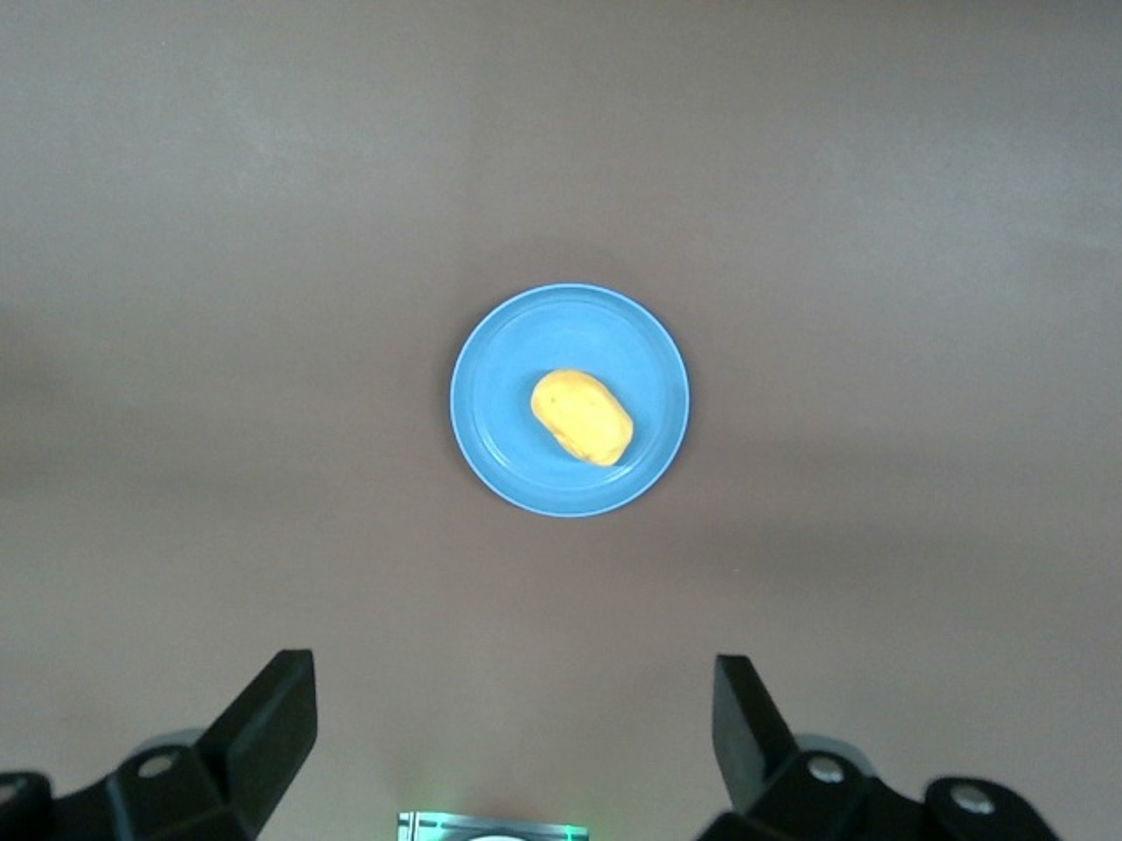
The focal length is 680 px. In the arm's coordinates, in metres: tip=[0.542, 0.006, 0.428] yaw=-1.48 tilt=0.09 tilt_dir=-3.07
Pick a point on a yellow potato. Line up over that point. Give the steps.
Yellow potato: at (574, 403)
Going straight down, the gripper lands at: (547, 397)
Gap right in the image: about 0.021 m
Gap up in the image: about -0.004 m
Image right, in the arm's axes = (cos(yaw), sin(yaw)) = (cos(-1.48), sin(-1.48)) = (0.091, -0.996)
Image up, in the arm's axes = (-sin(yaw), cos(yaw)) = (0.996, 0.091)
Move = gap right * image right + gap up * image up = 0.021 * (0.091, -0.996) + (-0.004) * (0.996, 0.091) = (-0.002, -0.021) m
Goal = tip + move = (0.542, 0.006) + (-0.002, -0.021) = (0.540, -0.015) m
Distance to move = sqrt((-0.002)^2 + (-0.021)^2) = 0.021 m
Already lined up (within 0.02 m)? 0.021 >= 0.02, so no
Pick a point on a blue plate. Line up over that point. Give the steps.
Blue plate: at (563, 325)
Going straight down, the gripper lands at: (547, 397)
Gap right in the image: about 0.013 m
Gap up in the image: about 0.056 m
Image right, in the arm's axes = (cos(yaw), sin(yaw)) = (cos(-1.48), sin(-1.48)) = (0.091, -0.996)
Image up, in the arm's axes = (-sin(yaw), cos(yaw)) = (0.996, 0.091)
Move = gap right * image right + gap up * image up = 0.013 * (0.091, -0.996) + 0.056 * (0.996, 0.091) = (0.057, -0.008) m
Goal = tip + move = (0.542, 0.006) + (0.057, -0.008) = (0.599, -0.002) m
Distance to move = sqrt(0.057^2 + (-0.008)^2) = 0.058 m
Already lined up (within 0.02 m)? 0.058 >= 0.02, so no
